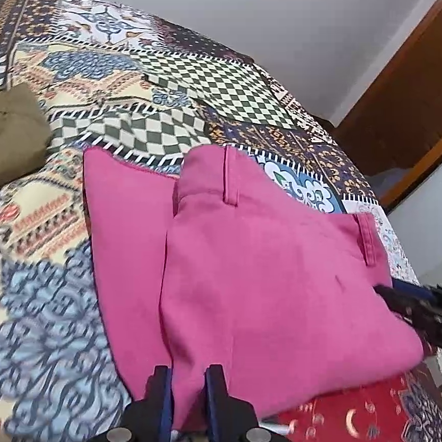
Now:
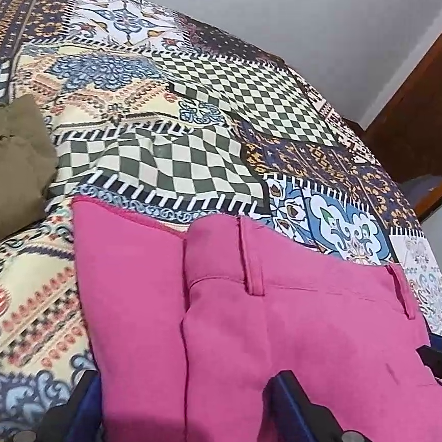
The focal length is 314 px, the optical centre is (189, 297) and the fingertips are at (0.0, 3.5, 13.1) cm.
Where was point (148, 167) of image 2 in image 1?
[127, 134]
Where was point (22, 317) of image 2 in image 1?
[29, 223]
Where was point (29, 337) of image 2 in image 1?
[33, 238]
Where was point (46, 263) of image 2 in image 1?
[49, 188]
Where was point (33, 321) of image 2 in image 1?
[37, 227]
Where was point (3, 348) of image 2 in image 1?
[13, 242]
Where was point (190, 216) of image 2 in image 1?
[160, 170]
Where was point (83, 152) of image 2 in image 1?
[72, 127]
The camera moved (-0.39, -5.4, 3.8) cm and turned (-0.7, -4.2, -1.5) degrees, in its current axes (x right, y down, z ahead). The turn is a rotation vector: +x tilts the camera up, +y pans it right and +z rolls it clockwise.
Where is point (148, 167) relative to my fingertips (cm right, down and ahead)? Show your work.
Same point in image 1: (127, 134)
Lens distortion: too large to triangulate
Depth ≈ 19.9 cm
Right of the camera ≈ -2.8 cm
Down from the camera ≈ -8.8 cm
From the fingertips = (right, down, depth) − fingertips = (-2.8, -8.8, 19.9) − (0.0, 3.5, 13.1) = (-2.8, -12.3, 6.8) cm
If I closed now, would that point be between the fingertips? no
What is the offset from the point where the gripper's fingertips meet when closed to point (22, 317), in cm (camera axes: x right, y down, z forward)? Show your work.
Same point in image 1: (29, 223)
Lens distortion: too large to triangulate
Depth ≈ 12.2 cm
Right of the camera ≈ -7.2 cm
Down from the camera ≈ 0.9 cm
From the fingertips = (right, down, depth) − fingertips = (-7.2, 0.9, 12.2) − (0.0, 3.5, 13.1) = (-7.2, -2.6, -0.9) cm
If I closed now, would that point be between the fingertips? no
